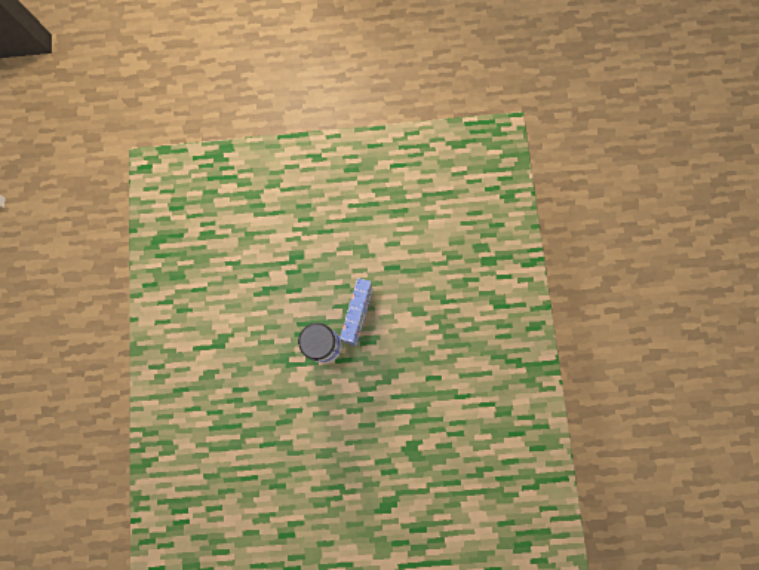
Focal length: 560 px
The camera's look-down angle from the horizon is 80°.
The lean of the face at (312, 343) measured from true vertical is 90°.
